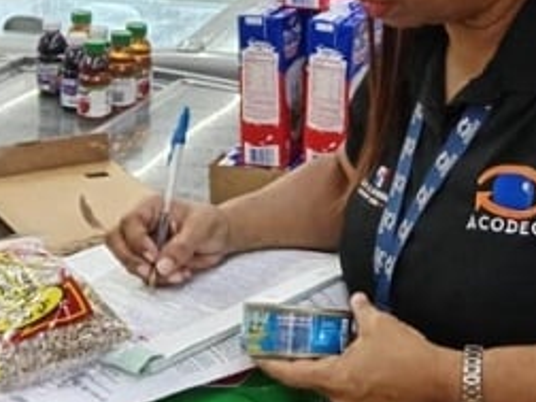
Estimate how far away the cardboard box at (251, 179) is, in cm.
199.3
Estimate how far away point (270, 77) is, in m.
2.01
